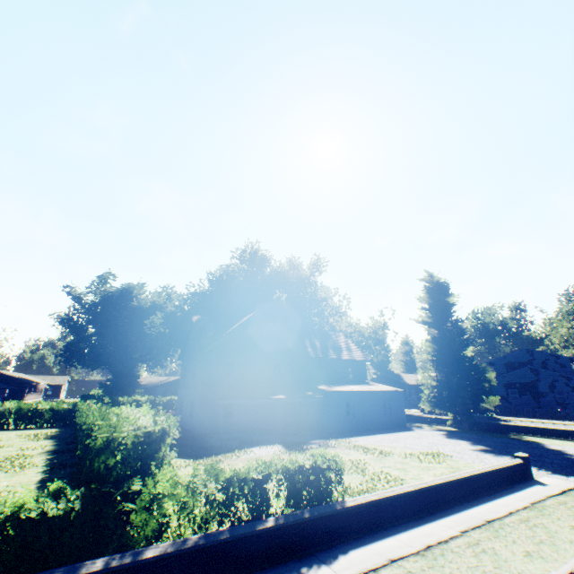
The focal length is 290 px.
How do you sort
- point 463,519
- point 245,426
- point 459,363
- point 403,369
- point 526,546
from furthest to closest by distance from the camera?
point 403,369 → point 459,363 → point 245,426 → point 463,519 → point 526,546

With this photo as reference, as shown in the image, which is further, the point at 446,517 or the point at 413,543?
the point at 446,517

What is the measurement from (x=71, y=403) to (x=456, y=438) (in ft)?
119

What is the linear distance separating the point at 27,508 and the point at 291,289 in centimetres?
4606

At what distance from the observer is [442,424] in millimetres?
29625

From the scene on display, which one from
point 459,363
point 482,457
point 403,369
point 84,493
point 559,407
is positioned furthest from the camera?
point 403,369

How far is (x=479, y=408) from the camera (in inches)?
1064

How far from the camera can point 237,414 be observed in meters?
26.4

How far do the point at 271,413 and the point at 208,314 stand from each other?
2010 cm

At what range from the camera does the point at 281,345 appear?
101ft

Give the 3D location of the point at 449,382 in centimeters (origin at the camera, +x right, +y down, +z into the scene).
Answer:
(1554, 912, 2741)

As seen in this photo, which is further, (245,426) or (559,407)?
(559,407)

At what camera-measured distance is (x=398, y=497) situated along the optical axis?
8.56 meters

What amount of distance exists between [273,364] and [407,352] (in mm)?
60255

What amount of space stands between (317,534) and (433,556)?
8.73 ft

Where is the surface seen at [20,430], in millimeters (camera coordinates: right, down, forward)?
(-23969, 12931, 25781)

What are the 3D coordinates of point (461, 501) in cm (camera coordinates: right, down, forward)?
(589, 725, 969)

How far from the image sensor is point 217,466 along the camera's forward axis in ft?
23.9

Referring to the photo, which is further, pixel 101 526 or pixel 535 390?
pixel 535 390

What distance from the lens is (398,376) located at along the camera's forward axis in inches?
2451

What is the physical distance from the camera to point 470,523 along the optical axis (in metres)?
8.18

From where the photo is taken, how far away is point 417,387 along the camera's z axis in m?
61.4

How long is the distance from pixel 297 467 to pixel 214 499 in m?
2.40
